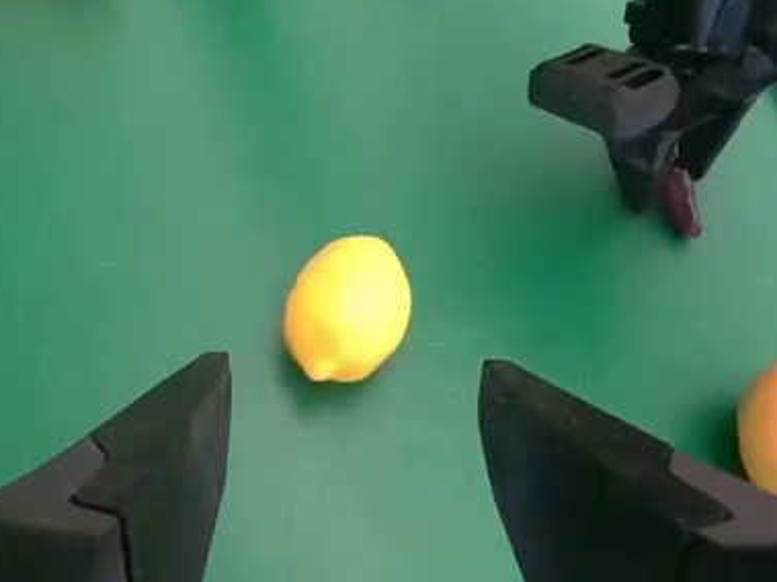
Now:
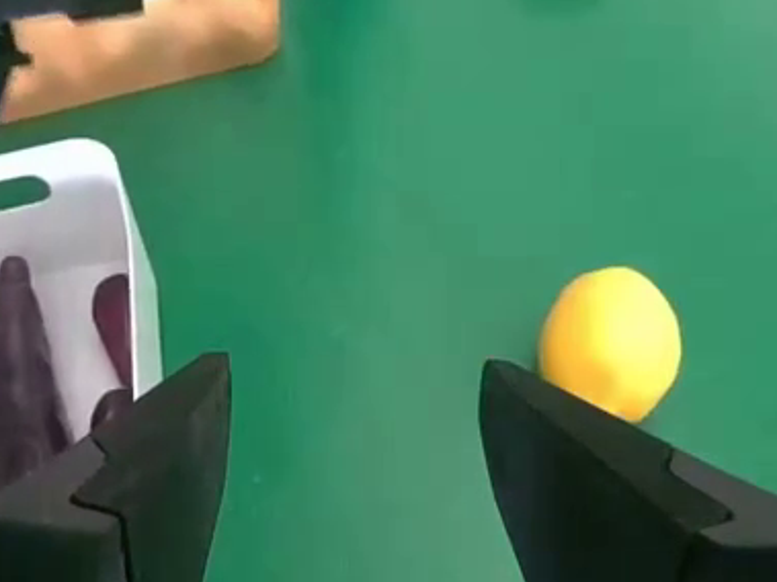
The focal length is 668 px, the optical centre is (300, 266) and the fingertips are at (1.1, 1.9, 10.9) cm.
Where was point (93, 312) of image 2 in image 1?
out of view
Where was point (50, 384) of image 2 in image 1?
out of view
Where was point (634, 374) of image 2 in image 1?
[362, 339]
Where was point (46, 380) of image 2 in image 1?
out of view
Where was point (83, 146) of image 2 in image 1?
out of view
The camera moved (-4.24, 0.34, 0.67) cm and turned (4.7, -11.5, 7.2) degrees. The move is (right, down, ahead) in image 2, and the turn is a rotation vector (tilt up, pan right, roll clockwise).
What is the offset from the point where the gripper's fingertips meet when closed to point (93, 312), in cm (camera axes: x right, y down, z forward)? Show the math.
Match in image 1: out of view, so can't triangulate
Estimated depth ~ 32.0 cm
Right of the camera = (x - centre x) * depth / focal length = (93 - 300) * 32.0 / 668 = -9.9 cm
Down from the camera = (y - centre y) * depth / focal length = (312 - 266) * 32.0 / 668 = 2.2 cm
Offset = (right, down, depth) - fingertips = (-9.9, 2.2, 32.0) - (1.1, 1.9, 10.9) = (-11.0, 0.3, 21.1) cm
Between the fingers? no
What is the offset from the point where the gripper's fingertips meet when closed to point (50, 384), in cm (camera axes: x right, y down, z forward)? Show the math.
Match in image 1: out of view, so can't triangulate
Estimated depth ~ 29.2 cm
Right of the camera = (x - centre x) * depth / focal length = (50 - 300) * 29.2 / 668 = -10.9 cm
Down from the camera = (y - centre y) * depth / focal length = (384 - 266) * 29.2 / 668 = 5.2 cm
Offset = (right, down, depth) - fingertips = (-10.9, 5.2, 29.2) - (1.1, 1.9, 10.9) = (-12.0, 3.3, 18.3) cm
Between the fingers? no
